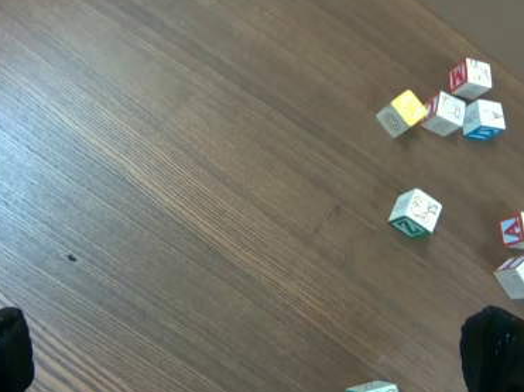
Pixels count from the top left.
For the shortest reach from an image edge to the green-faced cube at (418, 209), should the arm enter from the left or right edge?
Right
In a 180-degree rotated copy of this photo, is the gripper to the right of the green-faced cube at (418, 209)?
Yes
